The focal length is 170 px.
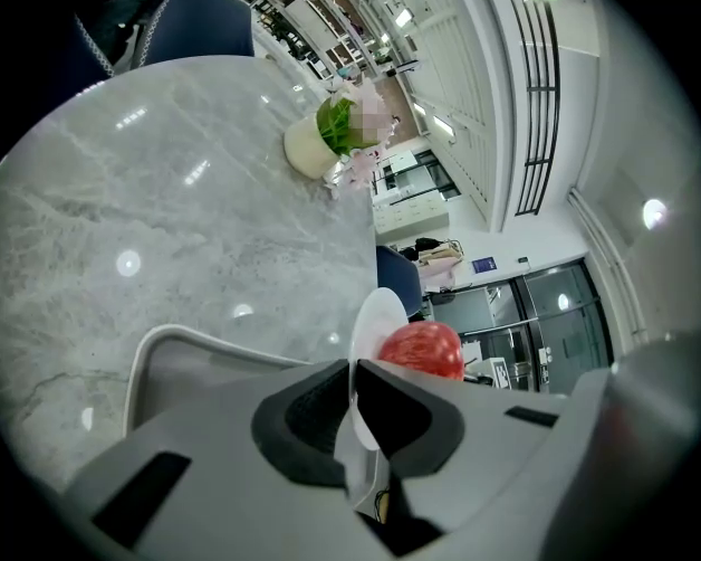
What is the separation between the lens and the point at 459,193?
376.9cm

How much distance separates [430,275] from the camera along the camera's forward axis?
120.95 inches

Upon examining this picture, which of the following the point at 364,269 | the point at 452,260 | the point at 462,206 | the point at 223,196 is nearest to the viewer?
the point at 223,196

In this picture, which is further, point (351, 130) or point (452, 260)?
point (452, 260)

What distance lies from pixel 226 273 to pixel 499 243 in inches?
163.20

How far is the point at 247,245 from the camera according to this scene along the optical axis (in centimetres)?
17.8

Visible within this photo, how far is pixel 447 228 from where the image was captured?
346.7cm

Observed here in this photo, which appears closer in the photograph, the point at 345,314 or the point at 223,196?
the point at 223,196

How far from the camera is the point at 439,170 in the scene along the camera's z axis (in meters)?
4.284

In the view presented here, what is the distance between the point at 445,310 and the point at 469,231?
70.55 inches

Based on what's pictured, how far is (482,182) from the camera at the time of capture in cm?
264.7

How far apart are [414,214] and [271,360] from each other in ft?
13.314

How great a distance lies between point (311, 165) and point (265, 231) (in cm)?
16.7

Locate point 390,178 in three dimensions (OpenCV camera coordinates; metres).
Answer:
(1.227, -3.187, 4.699)

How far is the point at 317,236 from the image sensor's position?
0.302 metres

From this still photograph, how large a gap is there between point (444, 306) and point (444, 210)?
204.8 cm

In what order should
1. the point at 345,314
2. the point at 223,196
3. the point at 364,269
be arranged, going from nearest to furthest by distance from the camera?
the point at 223,196, the point at 345,314, the point at 364,269

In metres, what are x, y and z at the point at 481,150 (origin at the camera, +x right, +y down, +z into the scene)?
(2.404, -2.398, 2.144)

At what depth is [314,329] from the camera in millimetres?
247

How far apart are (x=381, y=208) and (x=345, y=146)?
428.1 cm

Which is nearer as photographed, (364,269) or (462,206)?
(364,269)

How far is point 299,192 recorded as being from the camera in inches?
11.03

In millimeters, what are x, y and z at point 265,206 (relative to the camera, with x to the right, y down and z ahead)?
(-119, -103, 209)
